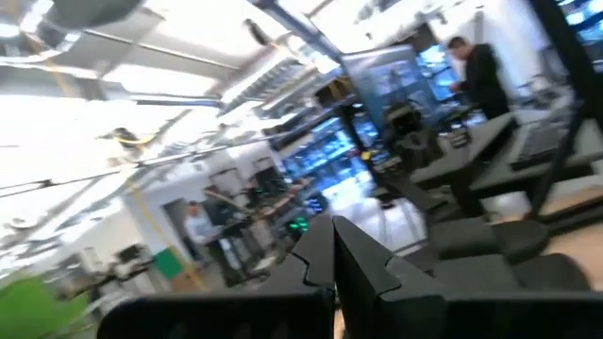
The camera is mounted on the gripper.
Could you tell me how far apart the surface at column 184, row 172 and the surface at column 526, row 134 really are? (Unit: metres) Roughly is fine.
About 4.96 metres, straight-line.

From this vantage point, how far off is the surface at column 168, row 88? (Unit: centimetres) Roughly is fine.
Looks like 380 centimetres.

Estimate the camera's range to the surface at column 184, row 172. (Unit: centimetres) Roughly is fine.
Around 516 centimetres.

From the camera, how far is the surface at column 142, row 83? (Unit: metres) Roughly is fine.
About 3.41 metres.

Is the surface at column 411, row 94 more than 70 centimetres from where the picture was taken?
yes

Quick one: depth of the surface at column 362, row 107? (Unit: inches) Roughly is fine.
Roughly 45 inches.

